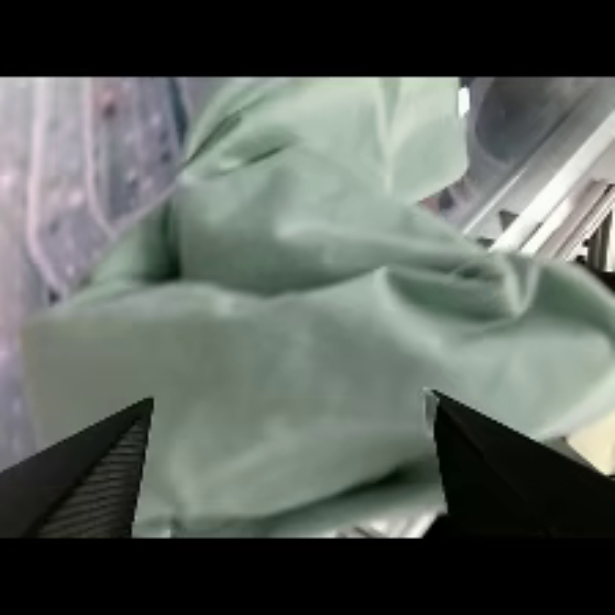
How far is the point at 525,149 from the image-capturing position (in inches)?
23.21

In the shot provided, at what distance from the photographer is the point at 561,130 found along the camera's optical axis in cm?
63.0

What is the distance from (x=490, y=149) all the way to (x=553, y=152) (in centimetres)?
13.4

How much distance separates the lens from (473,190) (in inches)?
21.28

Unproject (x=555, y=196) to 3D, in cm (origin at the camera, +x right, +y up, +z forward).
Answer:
(27.0, 12.2, 66.1)

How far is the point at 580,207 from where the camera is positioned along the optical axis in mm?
741

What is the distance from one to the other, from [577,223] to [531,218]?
0.402 feet

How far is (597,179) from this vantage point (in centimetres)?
76.8

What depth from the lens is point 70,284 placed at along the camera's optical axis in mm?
295

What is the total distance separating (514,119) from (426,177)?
13.2 centimetres

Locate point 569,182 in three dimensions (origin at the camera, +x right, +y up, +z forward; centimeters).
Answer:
(29.0, 13.9, 67.6)

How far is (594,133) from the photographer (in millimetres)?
683

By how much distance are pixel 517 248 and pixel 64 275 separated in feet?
1.547

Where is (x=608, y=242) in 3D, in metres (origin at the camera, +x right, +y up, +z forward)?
(0.390, 0.091, 0.799)

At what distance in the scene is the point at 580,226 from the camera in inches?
28.37

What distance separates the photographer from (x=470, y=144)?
1.687ft
